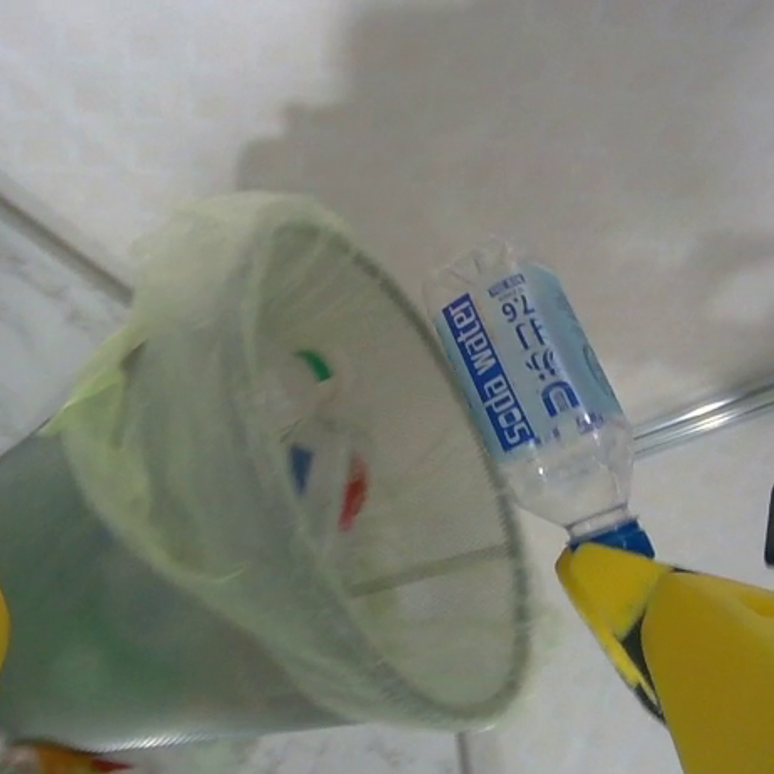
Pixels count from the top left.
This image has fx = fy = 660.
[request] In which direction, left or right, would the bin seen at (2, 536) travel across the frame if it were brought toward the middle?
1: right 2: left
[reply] 1
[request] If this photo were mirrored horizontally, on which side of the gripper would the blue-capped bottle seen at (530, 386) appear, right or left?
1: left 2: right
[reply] 1
